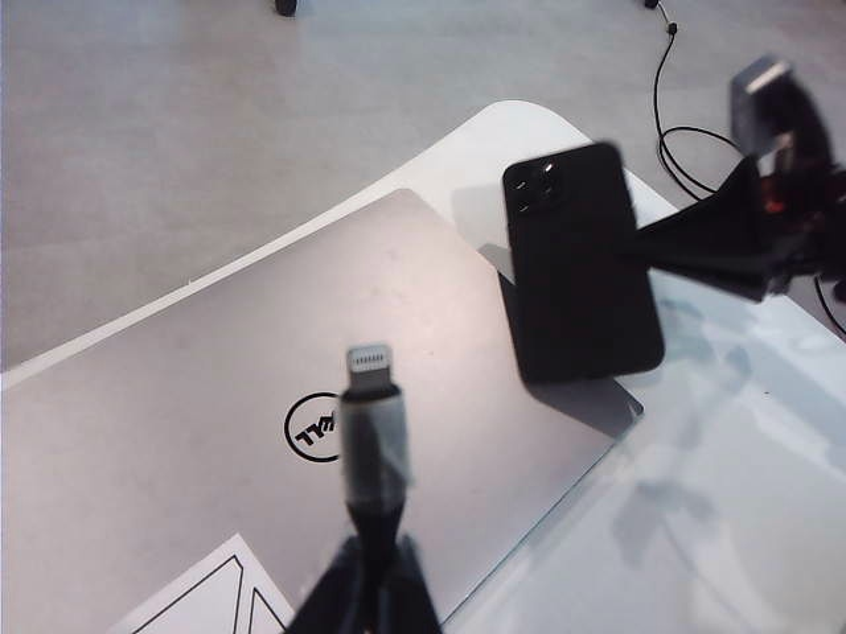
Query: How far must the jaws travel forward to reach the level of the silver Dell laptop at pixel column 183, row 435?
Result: Around 18cm to go.
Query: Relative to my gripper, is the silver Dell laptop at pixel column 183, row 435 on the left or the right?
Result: My answer: left.
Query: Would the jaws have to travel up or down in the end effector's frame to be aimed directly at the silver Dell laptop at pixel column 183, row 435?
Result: The gripper should go down.
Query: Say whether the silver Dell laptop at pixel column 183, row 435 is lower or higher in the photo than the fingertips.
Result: The silver Dell laptop at pixel column 183, row 435 is higher in the photo.
